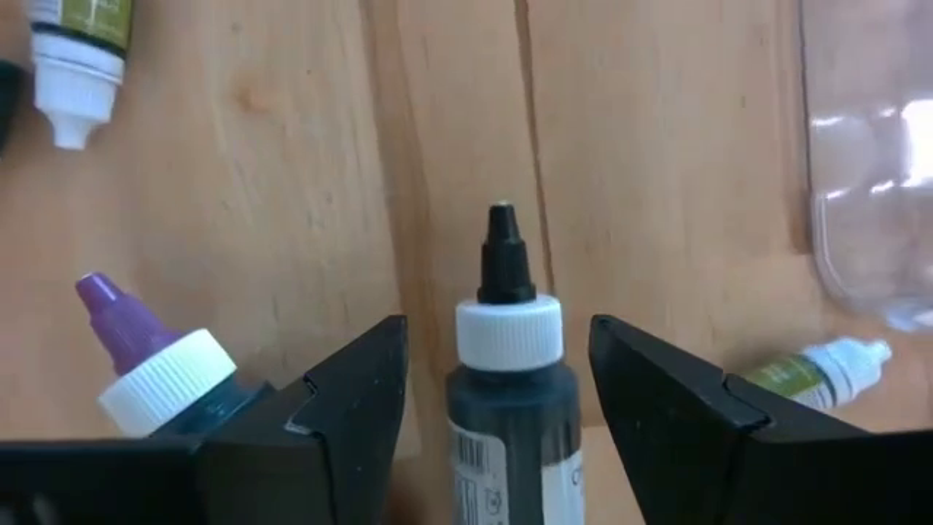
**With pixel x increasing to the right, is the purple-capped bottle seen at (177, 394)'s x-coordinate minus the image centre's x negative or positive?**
Negative.

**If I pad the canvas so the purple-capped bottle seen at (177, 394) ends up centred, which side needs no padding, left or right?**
Right.

